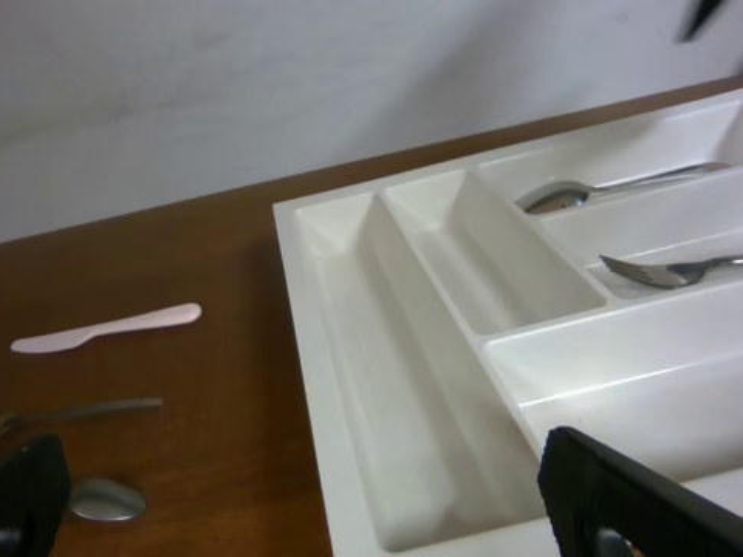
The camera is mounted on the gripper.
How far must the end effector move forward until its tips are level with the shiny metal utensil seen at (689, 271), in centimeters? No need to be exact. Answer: 24 centimeters.
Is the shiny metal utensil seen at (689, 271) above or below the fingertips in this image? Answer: In the image, the shiny metal utensil seen at (689, 271) is above the fingertips.
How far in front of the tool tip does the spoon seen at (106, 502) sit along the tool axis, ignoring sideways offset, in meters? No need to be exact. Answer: Around 0.13 meters to go.
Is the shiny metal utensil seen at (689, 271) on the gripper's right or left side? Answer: Right, that's it.
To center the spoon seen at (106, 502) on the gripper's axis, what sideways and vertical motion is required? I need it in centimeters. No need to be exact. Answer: It's 11 centimeters left and 16 centimeters down.
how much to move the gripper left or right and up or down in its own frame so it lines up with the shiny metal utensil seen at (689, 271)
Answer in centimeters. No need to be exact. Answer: You'd move 26 centimeters right and 7 centimeters down.
